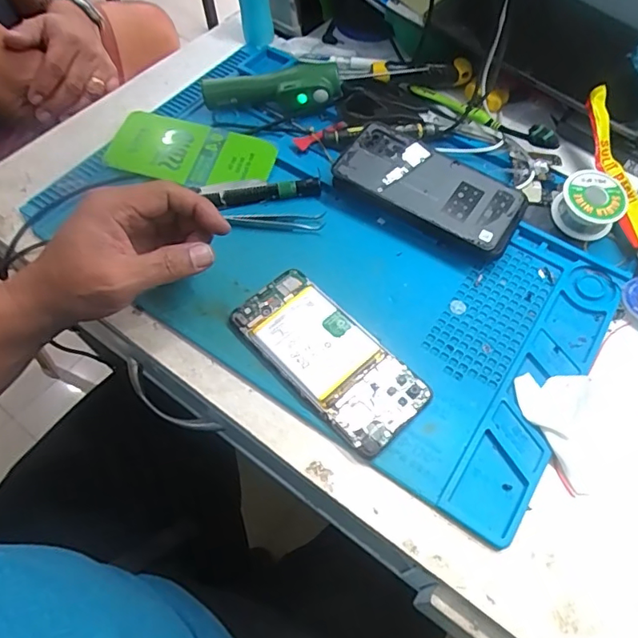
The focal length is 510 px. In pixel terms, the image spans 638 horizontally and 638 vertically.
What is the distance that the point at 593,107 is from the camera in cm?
43.9

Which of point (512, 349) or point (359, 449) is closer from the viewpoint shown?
point (359, 449)

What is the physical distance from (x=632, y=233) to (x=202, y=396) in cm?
37.5

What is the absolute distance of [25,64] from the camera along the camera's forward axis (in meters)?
0.622

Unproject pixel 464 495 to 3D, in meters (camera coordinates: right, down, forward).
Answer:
(0.097, 0.116, 0.336)

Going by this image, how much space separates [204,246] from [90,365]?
1.024 metres

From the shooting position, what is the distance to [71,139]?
548mm

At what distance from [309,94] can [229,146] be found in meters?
0.100

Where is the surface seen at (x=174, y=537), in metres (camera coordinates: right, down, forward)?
(-0.139, 0.213, 0.527)

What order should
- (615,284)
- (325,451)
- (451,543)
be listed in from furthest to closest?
(615,284) → (325,451) → (451,543)

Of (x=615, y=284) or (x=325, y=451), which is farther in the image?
(x=615, y=284)

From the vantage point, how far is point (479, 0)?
552 mm

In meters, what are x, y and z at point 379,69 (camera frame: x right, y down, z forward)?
(0.063, -0.259, 0.513)

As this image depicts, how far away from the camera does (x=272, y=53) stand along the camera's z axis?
57.3cm

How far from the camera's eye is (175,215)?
1.300 ft

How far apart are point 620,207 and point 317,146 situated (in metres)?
0.280

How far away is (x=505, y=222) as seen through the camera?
41.5 centimetres

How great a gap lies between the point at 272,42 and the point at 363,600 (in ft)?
1.953

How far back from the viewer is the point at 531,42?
60.6 cm

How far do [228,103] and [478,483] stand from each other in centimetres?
43.6

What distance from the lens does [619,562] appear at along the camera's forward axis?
314 millimetres

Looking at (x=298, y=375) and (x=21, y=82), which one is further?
(x=21, y=82)

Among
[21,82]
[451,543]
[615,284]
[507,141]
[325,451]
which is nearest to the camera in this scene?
[451,543]
